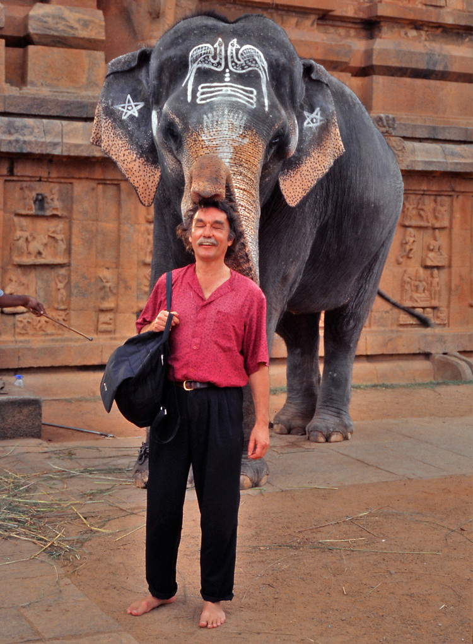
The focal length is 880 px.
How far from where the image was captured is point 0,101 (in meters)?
7.41

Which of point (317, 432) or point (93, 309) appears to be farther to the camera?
point (93, 309)

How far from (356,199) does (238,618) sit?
3100 mm

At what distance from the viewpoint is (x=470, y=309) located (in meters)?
9.74

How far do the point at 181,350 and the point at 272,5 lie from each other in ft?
22.0

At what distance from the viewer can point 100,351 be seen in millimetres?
7758

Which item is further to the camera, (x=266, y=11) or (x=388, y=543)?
(x=266, y=11)

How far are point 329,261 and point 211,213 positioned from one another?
261 centimetres

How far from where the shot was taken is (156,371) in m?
2.93

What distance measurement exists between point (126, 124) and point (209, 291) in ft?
6.18

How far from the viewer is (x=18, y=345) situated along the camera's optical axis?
24.5 ft

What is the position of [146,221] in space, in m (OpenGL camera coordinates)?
(-0.82, 0.92, -8.00)

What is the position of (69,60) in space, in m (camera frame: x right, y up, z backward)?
(-1.49, 2.32, -7.82)

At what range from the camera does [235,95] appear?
3975mm

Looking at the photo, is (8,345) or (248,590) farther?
(8,345)

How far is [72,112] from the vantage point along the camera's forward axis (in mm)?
7703

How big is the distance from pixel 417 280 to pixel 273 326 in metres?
5.12

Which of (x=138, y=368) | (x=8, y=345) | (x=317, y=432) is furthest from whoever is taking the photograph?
(x=8, y=345)

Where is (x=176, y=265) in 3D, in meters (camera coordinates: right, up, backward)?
(-0.32, 0.30, -4.64)

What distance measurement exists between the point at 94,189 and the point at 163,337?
508 cm

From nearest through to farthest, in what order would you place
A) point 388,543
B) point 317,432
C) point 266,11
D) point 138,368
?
1. point 138,368
2. point 388,543
3. point 317,432
4. point 266,11

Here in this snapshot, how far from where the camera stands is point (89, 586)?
3225 mm

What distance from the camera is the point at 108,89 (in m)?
4.66
